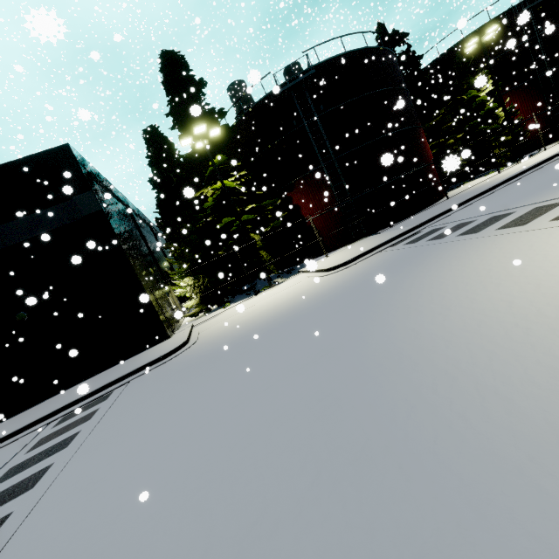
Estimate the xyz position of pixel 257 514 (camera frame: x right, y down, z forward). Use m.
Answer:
(-0.22, 2.35, 2.79)

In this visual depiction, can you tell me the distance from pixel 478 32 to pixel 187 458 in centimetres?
3810

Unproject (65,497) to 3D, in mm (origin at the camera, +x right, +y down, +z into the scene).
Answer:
(-3623, 3697, 4742)

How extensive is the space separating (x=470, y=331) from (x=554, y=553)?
9.39 ft

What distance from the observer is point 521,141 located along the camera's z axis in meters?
22.8

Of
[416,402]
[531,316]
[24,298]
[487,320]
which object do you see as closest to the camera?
[416,402]

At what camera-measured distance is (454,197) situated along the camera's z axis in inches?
773

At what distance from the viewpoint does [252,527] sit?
2.67 metres

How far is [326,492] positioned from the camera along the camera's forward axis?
2.69 meters

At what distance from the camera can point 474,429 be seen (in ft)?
8.62

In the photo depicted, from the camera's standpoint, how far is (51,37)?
140 centimetres

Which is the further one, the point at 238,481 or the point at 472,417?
the point at 238,481

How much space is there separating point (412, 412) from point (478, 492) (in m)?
1.01

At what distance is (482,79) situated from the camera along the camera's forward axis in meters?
2.48

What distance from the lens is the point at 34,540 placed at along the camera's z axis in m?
4.00

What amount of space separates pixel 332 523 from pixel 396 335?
3241 millimetres

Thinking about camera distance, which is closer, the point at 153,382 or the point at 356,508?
the point at 356,508

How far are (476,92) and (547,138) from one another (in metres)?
8.20

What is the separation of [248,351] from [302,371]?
292cm

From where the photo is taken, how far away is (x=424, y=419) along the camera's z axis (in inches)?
117

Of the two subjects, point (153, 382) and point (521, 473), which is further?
point (153, 382)

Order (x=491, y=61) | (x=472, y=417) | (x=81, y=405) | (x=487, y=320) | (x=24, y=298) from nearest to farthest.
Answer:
(x=472, y=417), (x=487, y=320), (x=81, y=405), (x=491, y=61), (x=24, y=298)

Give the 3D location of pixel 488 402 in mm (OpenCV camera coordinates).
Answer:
(2120, 1243, 2832)
